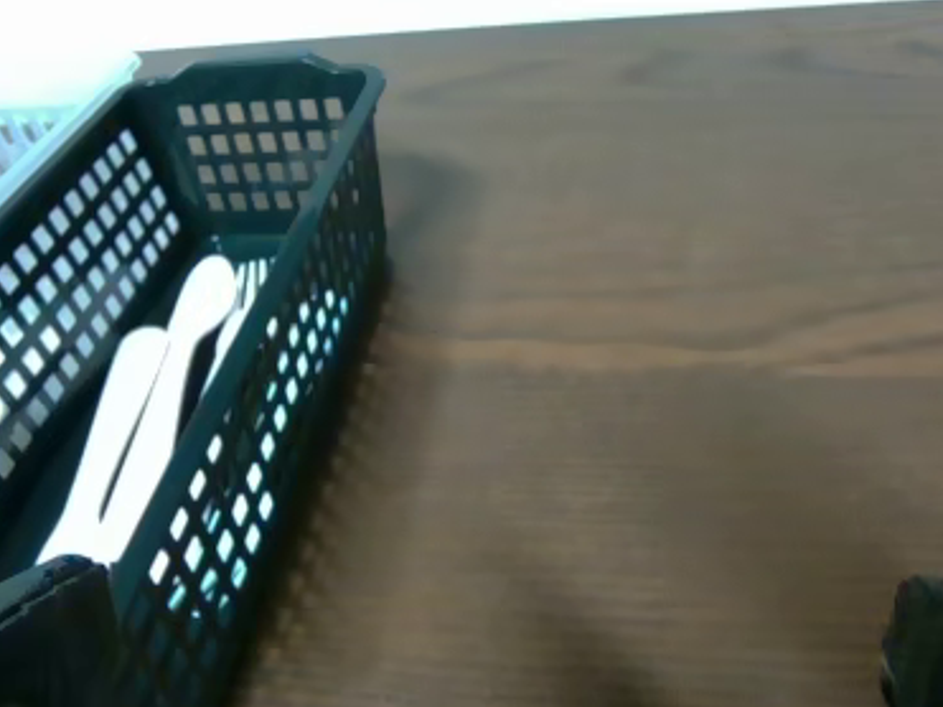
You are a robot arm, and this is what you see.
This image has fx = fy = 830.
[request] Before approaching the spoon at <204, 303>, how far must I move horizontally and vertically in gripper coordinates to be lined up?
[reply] Move 131 mm left and 71 mm down.
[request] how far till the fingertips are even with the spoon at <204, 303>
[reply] The spoon at <204, 303>: 267 mm.
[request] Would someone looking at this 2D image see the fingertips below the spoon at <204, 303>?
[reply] Yes.
